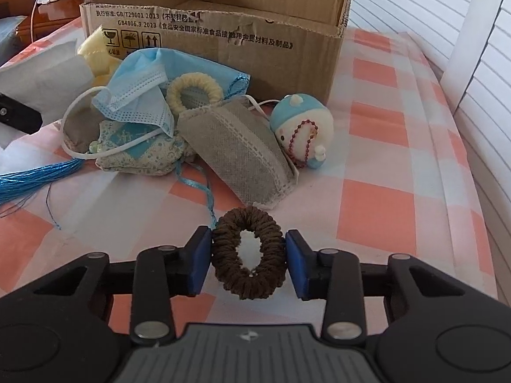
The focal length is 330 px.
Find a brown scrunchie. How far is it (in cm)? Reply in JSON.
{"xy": [259, 283], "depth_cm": 13.4}
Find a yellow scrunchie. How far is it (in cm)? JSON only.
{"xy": [198, 80], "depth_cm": 24.7}
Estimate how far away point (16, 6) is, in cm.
66.9
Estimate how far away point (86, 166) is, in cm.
21.7
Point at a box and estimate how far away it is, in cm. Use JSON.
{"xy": [278, 28], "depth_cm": 23.7}
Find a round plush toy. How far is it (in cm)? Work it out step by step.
Location: (300, 121)
Edge pixels: (283, 98), (326, 156)
Apparent size = sqrt((326 - 283)^2 + (156 - 98)^2) = 72 px
Actual size ≈ 5.1 cm
Depth = focal length * actual size / apparent size = 330 * 5.1 / 72 = 23.4 cm
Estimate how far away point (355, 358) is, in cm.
5.2
